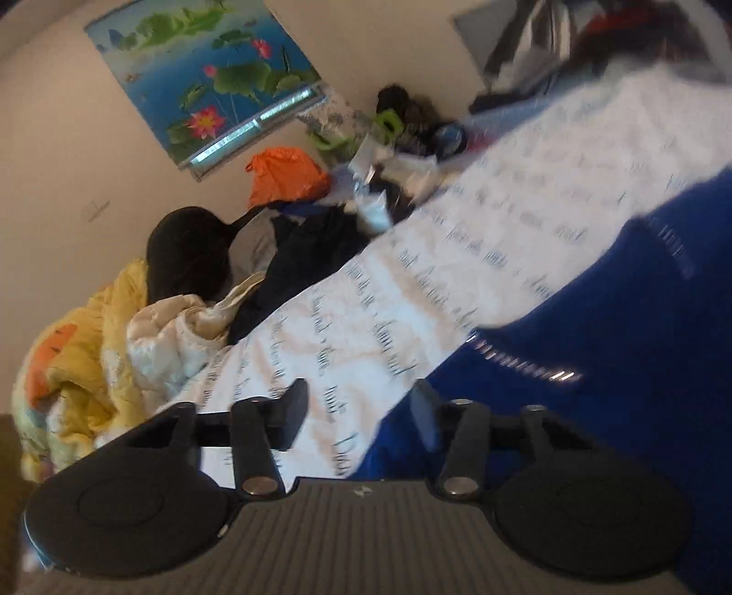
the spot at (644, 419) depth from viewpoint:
5 in
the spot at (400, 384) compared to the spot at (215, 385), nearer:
the spot at (400, 384)
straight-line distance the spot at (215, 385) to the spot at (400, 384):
12 in
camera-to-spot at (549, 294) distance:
9 in
